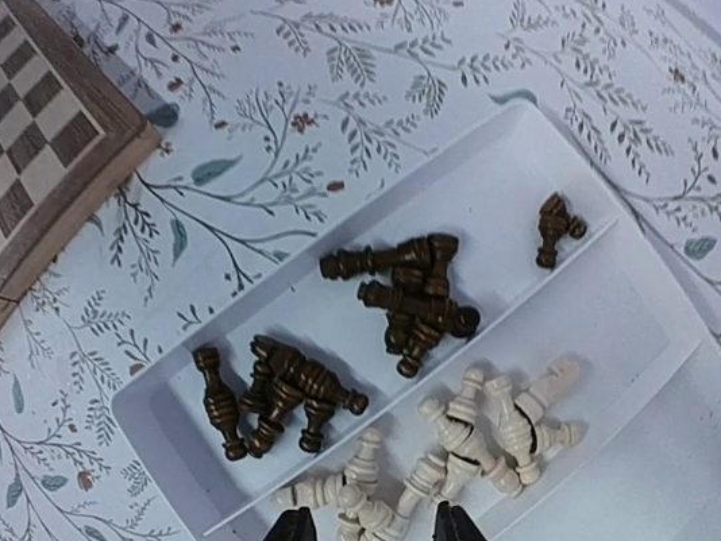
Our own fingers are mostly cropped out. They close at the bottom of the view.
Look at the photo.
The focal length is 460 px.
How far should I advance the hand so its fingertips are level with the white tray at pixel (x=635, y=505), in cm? about 7.6 centimeters
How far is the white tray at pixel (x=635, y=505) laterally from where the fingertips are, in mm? 151 millimeters right
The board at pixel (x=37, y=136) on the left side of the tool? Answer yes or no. yes
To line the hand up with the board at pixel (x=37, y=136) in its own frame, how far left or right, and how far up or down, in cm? 21.5 centimeters left and 7.8 centimeters up
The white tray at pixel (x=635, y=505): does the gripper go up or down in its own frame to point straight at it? down
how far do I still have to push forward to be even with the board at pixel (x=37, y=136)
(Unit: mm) about 196 millimeters
